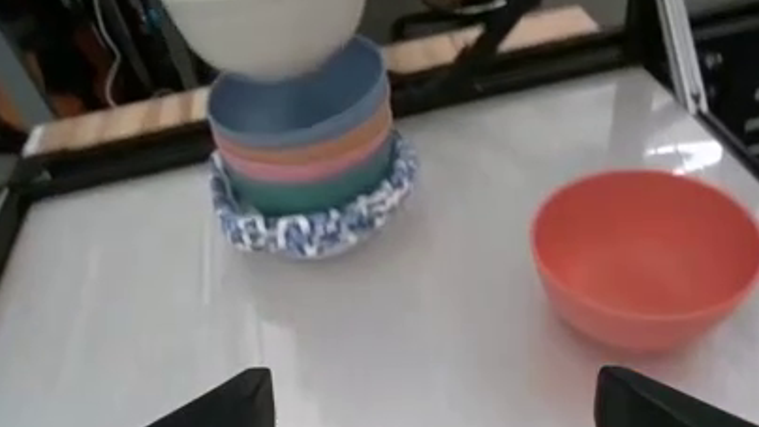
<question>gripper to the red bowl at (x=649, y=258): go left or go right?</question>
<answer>right</answer>
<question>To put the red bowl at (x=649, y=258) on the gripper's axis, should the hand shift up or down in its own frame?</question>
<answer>down</answer>
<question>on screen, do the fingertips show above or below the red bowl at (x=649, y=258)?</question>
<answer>below</answer>
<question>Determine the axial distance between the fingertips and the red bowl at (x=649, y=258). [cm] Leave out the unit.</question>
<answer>36.1</answer>
